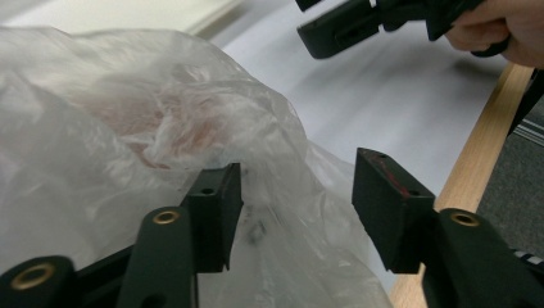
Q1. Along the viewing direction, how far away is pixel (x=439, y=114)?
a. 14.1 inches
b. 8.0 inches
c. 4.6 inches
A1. b.

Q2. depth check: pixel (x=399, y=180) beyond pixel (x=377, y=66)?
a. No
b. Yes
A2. a.

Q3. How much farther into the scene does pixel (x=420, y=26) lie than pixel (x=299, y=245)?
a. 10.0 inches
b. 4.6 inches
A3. b.

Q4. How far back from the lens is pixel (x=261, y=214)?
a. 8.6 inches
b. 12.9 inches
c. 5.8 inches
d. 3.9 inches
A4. c.

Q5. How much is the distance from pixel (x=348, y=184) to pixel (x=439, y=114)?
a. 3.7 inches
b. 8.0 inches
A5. a.

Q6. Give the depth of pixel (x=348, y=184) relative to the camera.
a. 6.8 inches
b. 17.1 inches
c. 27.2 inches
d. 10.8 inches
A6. a.

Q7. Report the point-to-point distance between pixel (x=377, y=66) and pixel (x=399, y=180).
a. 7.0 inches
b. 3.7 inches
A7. a.

